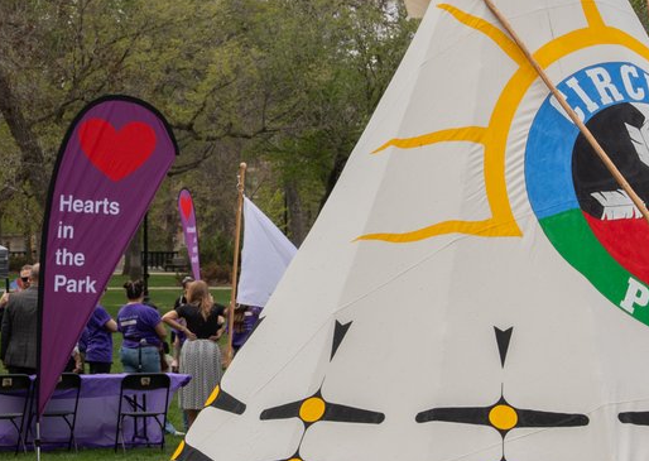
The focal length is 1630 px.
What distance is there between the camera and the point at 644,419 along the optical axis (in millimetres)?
10953

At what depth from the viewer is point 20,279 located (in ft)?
58.7

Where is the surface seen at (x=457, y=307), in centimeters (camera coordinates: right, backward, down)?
(92, -1141, 53)

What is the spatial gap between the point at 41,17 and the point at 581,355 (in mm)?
27724

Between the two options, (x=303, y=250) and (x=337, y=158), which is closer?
(x=303, y=250)

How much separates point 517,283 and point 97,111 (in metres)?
4.03

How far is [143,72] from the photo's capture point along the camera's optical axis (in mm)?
39920

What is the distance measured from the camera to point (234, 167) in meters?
51.6

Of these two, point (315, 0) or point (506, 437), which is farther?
point (315, 0)

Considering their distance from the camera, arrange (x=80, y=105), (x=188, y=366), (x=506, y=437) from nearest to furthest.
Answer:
1. (x=506, y=437)
2. (x=188, y=366)
3. (x=80, y=105)

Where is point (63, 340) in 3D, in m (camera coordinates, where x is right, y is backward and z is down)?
(-2.19, -13.62, 0.93)

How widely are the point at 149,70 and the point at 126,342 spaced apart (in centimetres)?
2313

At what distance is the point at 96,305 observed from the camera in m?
14.2

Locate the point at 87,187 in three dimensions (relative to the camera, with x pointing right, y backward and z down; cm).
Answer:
(-198, -1356, -36)

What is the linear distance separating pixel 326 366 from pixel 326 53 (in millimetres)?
37786

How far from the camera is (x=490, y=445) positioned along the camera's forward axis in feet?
35.7

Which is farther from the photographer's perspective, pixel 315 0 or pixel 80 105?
pixel 315 0

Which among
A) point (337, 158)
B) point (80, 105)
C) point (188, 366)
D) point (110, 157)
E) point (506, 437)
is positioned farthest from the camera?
point (337, 158)

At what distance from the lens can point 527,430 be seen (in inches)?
429

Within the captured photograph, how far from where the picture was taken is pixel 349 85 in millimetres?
48260

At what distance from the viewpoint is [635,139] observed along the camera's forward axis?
12281mm

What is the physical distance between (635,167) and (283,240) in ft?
37.5

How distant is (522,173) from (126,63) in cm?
2769
